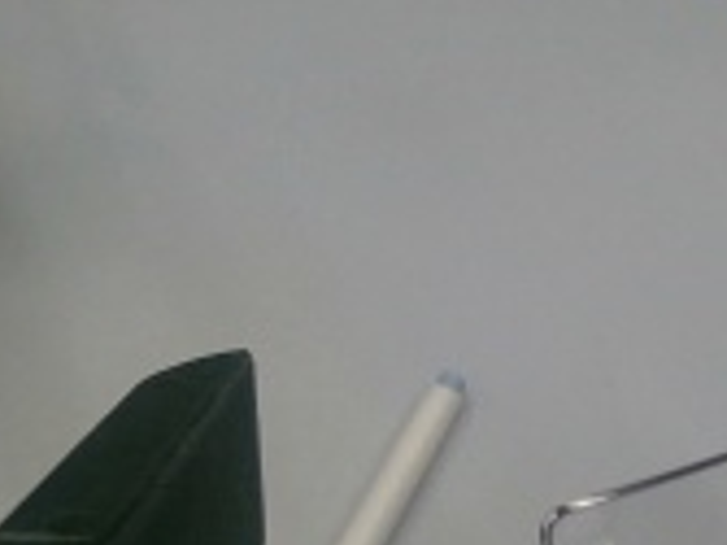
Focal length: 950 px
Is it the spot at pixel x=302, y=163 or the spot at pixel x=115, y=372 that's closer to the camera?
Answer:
the spot at pixel x=115, y=372
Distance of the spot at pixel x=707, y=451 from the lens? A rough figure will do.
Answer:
~309 millimetres
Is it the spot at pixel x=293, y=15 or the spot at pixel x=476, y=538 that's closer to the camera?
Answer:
the spot at pixel x=476, y=538
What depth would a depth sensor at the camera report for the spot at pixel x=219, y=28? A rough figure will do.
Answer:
~490 millimetres
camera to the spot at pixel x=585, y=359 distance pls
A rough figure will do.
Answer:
~338 millimetres
